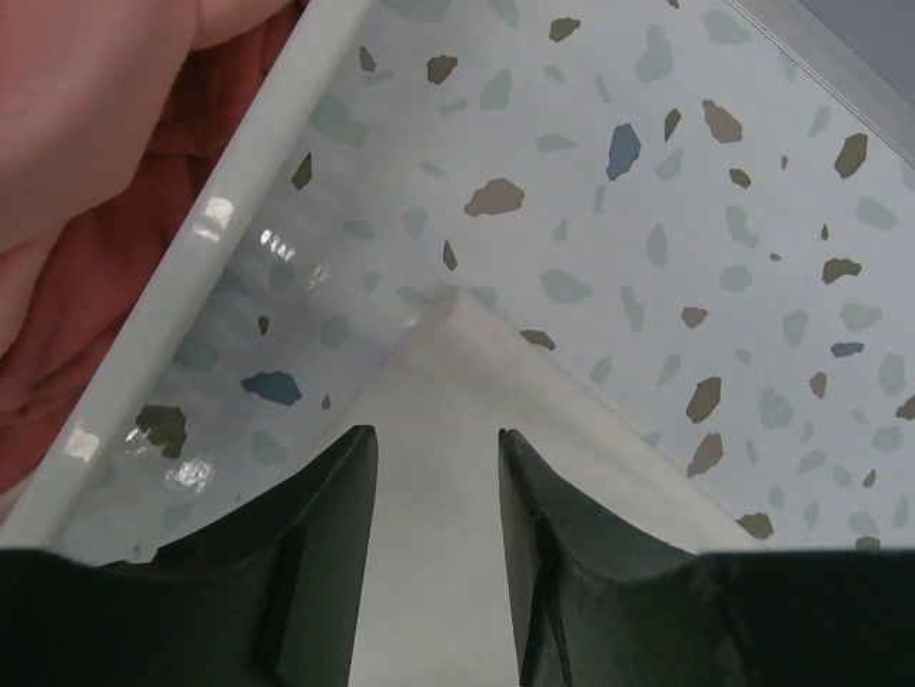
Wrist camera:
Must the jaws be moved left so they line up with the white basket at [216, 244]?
yes

